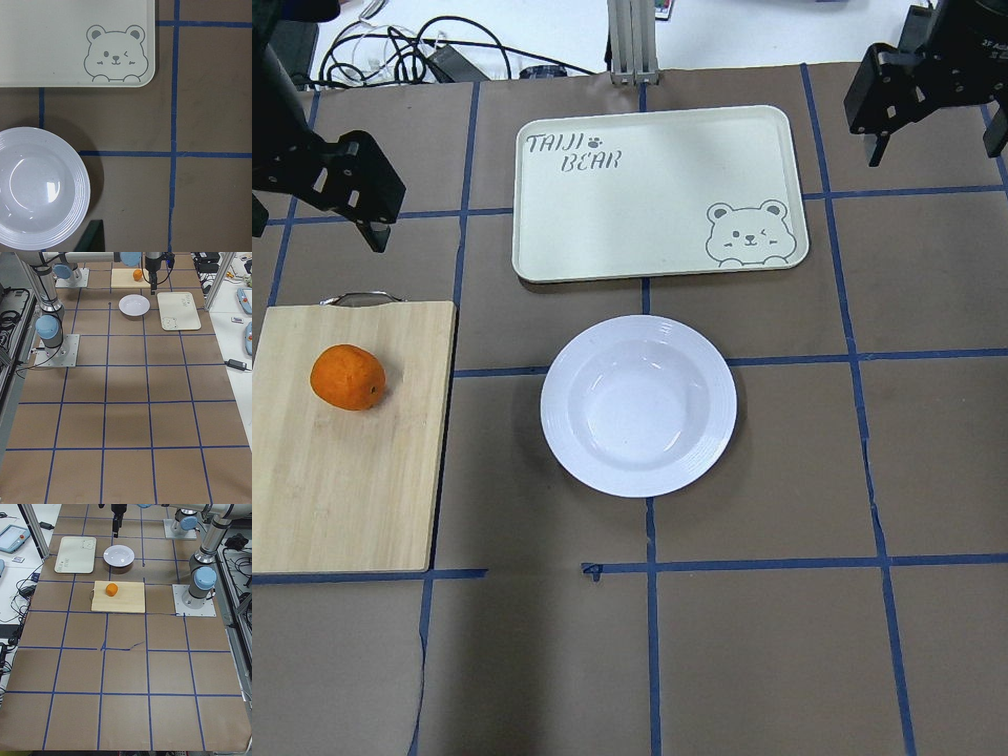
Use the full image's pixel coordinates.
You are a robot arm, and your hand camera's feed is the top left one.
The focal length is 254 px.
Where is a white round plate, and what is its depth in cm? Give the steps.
Pixel: (30, 186)
Edges: (37, 128), (37, 249)
Size in the image = 249 - 128 = 121 px
Real size ≈ 22.3 cm
Depth = focal length × real size / size in the image = 254 × 22.3 / 121 = 46.8 cm
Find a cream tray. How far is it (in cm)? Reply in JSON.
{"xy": [50, 44], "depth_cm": 45.6}
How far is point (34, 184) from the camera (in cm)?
47.2
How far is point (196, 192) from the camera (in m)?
0.484
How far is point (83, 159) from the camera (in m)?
0.476
